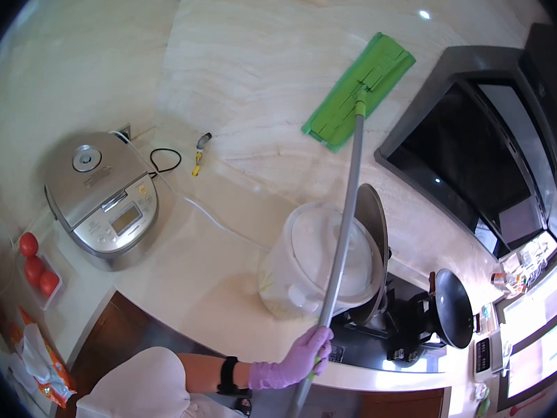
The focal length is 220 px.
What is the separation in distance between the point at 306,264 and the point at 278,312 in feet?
0.639

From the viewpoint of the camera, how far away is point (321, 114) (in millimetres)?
574

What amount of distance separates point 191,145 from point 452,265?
136.2 centimetres

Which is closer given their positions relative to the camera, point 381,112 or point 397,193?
point 381,112

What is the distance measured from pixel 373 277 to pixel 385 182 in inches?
14.17

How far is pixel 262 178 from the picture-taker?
81.5cm

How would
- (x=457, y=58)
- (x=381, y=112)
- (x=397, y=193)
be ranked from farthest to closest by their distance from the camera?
(x=397, y=193)
(x=381, y=112)
(x=457, y=58)

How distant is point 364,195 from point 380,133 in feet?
0.710

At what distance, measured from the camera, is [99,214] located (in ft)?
1.060

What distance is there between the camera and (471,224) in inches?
52.38

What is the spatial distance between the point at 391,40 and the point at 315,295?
664mm

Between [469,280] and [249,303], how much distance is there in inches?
49.26

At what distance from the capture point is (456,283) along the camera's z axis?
71.4 centimetres

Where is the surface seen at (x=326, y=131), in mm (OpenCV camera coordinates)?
(141, -230, 598)

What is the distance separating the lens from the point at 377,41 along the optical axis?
0.391 meters

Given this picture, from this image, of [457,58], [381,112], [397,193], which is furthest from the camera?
[397,193]

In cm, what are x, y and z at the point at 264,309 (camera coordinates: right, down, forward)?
(-4.0, 28.5, 56.3)

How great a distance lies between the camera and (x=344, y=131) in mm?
583

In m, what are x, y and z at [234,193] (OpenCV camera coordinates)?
(-0.168, -0.059, 0.810)

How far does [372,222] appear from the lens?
21.69 inches

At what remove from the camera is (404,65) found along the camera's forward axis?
0.402 m

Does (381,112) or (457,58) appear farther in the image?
(381,112)

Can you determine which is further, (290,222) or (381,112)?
(381,112)
